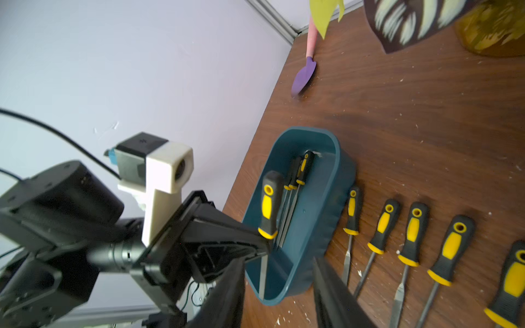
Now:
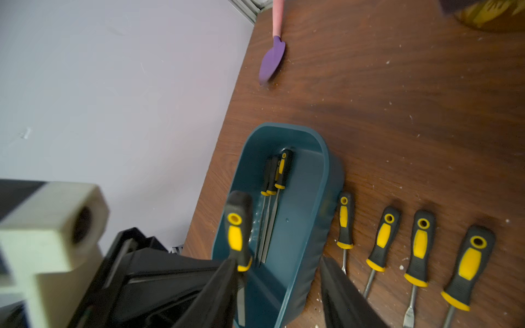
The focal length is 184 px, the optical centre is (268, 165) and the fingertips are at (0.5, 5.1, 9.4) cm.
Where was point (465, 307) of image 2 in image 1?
[447, 283]
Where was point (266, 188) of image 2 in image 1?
[289, 183]
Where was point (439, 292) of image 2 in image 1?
[426, 271]
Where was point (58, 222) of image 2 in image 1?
[172, 161]
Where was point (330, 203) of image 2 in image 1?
[341, 195]
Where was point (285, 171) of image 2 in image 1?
[306, 170]
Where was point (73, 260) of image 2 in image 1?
[173, 188]
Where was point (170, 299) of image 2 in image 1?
[215, 240]
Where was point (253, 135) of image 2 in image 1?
[281, 136]
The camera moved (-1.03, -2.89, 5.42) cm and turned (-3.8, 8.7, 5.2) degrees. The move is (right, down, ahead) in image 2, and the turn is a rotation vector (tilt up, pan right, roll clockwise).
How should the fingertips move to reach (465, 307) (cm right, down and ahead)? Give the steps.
Match in image 1: (447, 283)
Lens distortion: small
Without the rotation = (447, 283) rotated by (3.8, -8.7, -5.2) degrees = (402, 241)
Shift in y = 241 − 307 = -66 px
Pixels from centre = 241 − 165 = 76 px
Depth = (focal length × move down − pixels from centre × move ahead) ÷ shift = (184 × (-2.89) − 76 × 5.42) ÷ (-66) = (-531.76 − 411.92) ÷ (-66) = -943.68 ÷ (-66) = 14.3 cm
Right of the camera ≈ 15.4 cm
Down from the camera ≈ 10.4 cm
Offset = (right, down, depth) − fingertips = (15.4, 10.4, 14.3) − (0.5, 5.1, 9.4) = (14.9, 5.3, 4.9) cm
Between the fingers? no
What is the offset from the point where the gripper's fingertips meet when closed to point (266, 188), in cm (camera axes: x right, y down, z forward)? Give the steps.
Match in image 1: (289, 183)
Lens distortion: small
Without the rotation = (289, 183) rotated by (3.8, -8.7, -5.2) degrees = (262, 170)
Shift in y = 170 − 188 = -18 px
Pixels from centre = 170 − 165 = 5 px
Depth = (focal length × move down − pixels from centre × move ahead) ÷ shift = (184 × (-2.89) − 5 × 5.42) ÷ (-18) = (-531.76 − 27.1) ÷ (-18) = -558.86 ÷ (-18) = 31.0 cm
Right of the camera ≈ -0.4 cm
Down from the camera ≈ 3.6 cm
Offset = (right, down, depth) − fingertips = (-0.4, 3.6, 31.0) − (0.5, 5.1, 9.4) = (-0.9, -1.5, 21.6) cm
Between the fingers? no
